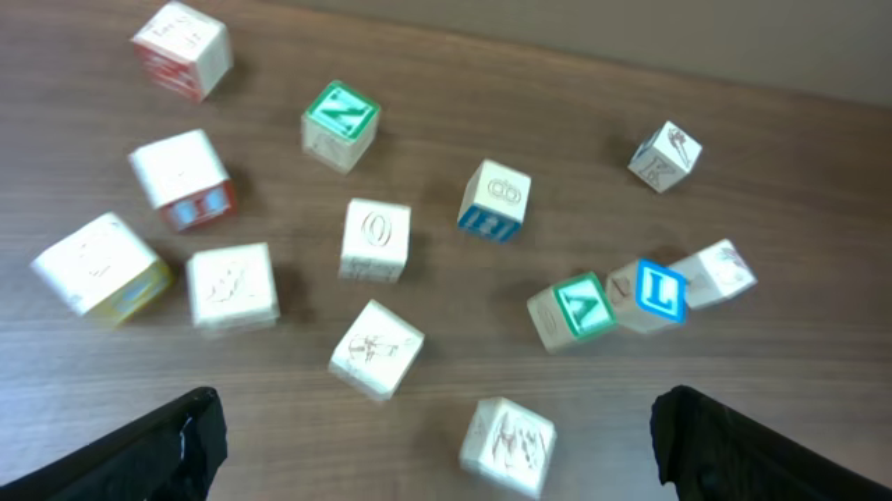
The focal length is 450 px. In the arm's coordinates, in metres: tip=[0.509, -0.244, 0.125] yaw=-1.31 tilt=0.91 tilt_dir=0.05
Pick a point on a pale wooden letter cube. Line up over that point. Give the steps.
Pale wooden letter cube: pixel (379, 347)
Going straight down, the gripper lands at: (369, 436)
Error right in the picture: about -0.002 m
Error up in the picture: about 0.035 m
Picture right, in the arm's axes = (cos(yaw), sin(yaw)) = (cos(-1.31), sin(-1.31)) = (0.258, -0.966)
Picture up, in the arm's axes = (-sin(yaw), cos(yaw)) = (0.966, 0.258)
Move = error right * picture right + error up * picture up = -0.002 * (0.258, -0.966) + 0.035 * (0.966, 0.258) = (0.033, 0.011) m
New position = tip + move = (0.509, -0.244) + (0.033, 0.011) = (0.542, -0.233) m
Length of the move = sqrt(0.033^2 + 0.011^2) = 0.035 m
Lined up before moving (within 0.02 m)? 0.035 >= 0.02, so no
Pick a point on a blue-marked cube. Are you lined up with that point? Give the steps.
Blue-marked cube: pixel (496, 192)
Going straight down, the gripper lands at: (369, 436)
Error right in the picture: about 0.054 m
Error up in the picture: about 0.121 m
Picture right, in the arm's axes = (cos(yaw), sin(yaw)) = (cos(-1.31), sin(-1.31)) = (0.258, -0.966)
Picture up, in the arm's axes = (-sin(yaw), cos(yaw)) = (0.966, 0.258)
Move = error right * picture right + error up * picture up = 0.054 * (0.258, -0.966) + 0.121 * (0.966, 0.258) = (0.131, -0.021) m
New position = tip + move = (0.509, -0.244) + (0.131, -0.021) = (0.640, -0.265) m
Length of the move = sqrt(0.131^2 + (-0.021)^2) = 0.133 m
Lined up (within 0.02 m)? 0.133 >= 0.02, so no
